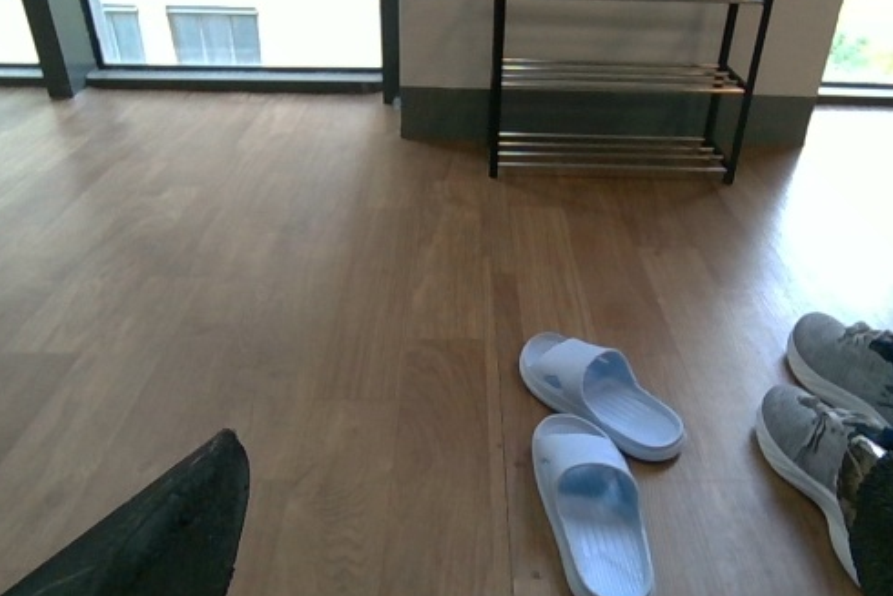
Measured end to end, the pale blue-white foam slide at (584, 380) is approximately twenty-two centimetres.
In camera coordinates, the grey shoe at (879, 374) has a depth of eighty-one centimetres.
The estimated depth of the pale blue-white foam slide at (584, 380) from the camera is eighty-three centimetres.
